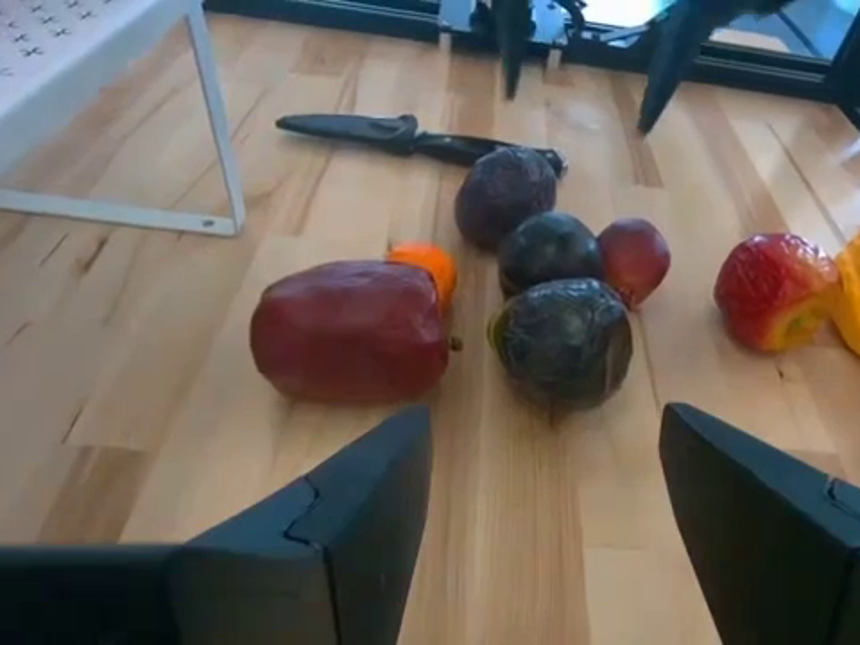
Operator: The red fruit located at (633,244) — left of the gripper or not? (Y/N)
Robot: N
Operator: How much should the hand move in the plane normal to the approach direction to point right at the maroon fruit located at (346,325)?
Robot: It's 2.9 inches to the left and 0.9 inches down in the gripper's frame.
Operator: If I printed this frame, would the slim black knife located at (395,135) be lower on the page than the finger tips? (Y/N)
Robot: N.
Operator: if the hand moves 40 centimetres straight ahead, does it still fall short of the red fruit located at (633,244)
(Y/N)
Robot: N
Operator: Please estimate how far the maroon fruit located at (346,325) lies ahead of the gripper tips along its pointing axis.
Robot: Estimated 4.9 inches.
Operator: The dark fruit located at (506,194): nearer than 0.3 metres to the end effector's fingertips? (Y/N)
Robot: Y
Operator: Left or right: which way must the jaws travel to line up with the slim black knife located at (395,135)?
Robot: Left, I think.
